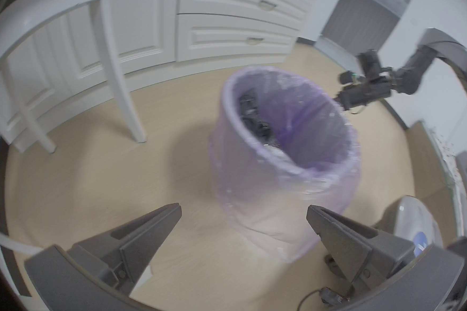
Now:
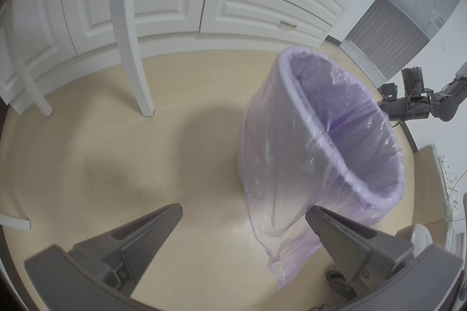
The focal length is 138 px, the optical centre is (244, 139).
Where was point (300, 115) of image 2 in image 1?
[230, 123]
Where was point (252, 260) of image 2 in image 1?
[247, 253]
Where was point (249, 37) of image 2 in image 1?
[221, 57]
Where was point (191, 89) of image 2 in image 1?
[175, 114]
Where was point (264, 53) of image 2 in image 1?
[238, 69]
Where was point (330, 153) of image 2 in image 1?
[251, 143]
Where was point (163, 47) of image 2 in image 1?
[146, 80]
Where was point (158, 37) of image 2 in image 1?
[140, 72]
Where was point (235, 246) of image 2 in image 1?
[230, 242]
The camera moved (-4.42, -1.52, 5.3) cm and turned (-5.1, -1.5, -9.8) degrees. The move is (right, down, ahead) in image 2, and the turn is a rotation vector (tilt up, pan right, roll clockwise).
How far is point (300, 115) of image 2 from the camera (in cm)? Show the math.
In image 1: (230, 123)
Lens distortion: small
With the camera's turn undone = (230, 123) rotated by (5.1, 1.5, 9.8) degrees = (237, 109)
Disparity in x = 237 - 300 = -63 px
Pixels from centre = 237 - 244 = -7 px
Depth = (focal length * move right - pixels from centre * move ahead) / disparity = (138 * (-4.42) - (-7) * 5.3) / (-63) = (-609.96 - (-37.1)) / (-63) = -572.86 / (-63) = 9.1 cm
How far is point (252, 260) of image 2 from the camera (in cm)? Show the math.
In image 1: (247, 253)
Lens distortion: too large to triangulate
Depth by eye ≈ 22.2 cm
